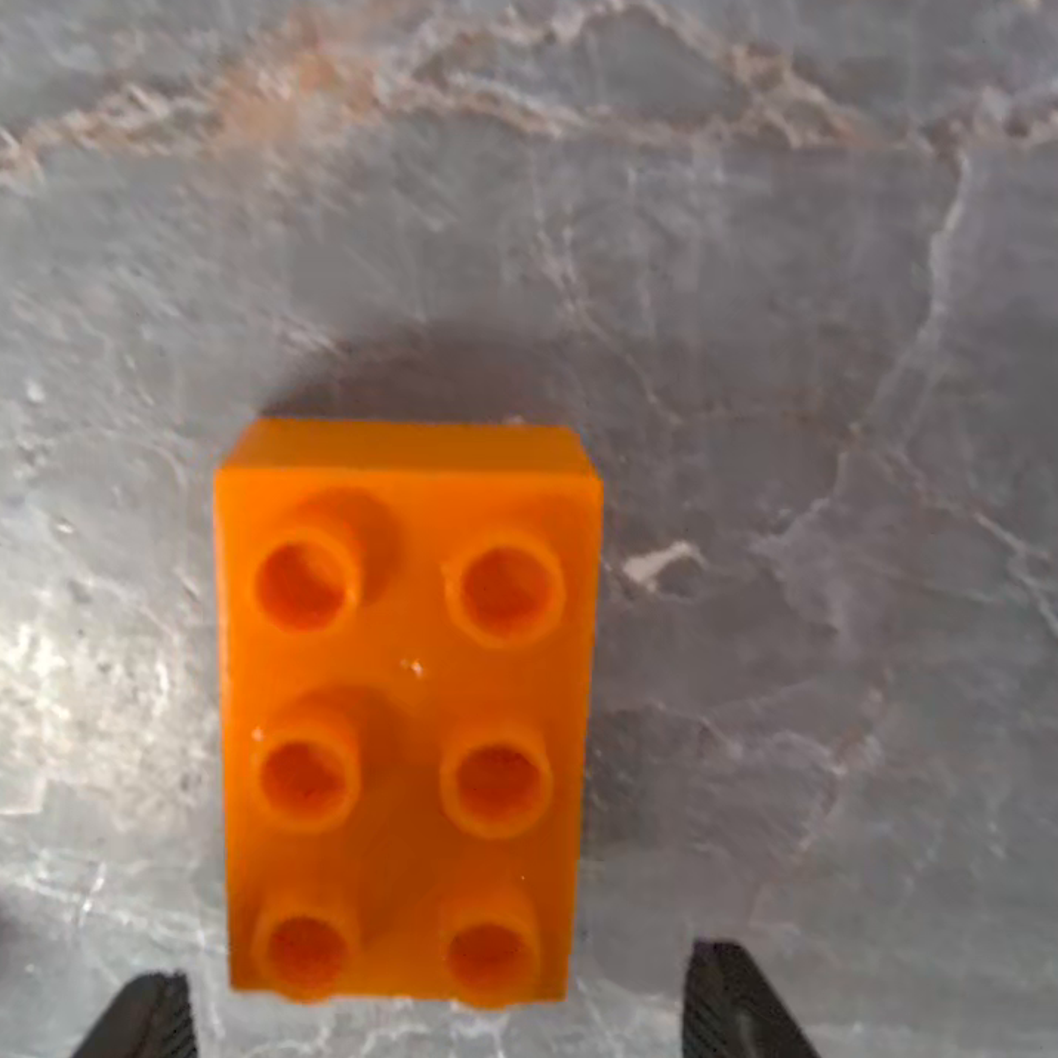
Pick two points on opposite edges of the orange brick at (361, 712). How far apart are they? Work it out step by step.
Real size ≈ 3.1 cm
Opposite edges: (220, 707), (586, 720)
Apparent size = √((586 − 220)² + (720 − 707)²) = 366 px
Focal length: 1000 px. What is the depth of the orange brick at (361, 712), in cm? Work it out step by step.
Depth = focal length × real size ÷ apparent size = 1000 × 3.1 ÷ 366 = 8.5 cm
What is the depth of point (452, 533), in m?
0.08
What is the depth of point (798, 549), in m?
0.10
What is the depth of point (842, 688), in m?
0.10
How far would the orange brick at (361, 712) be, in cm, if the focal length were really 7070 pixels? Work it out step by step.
Depth = focal length × real size ÷ apparent size = 7070 × 3.1 ÷ 366 = 59.9 cm
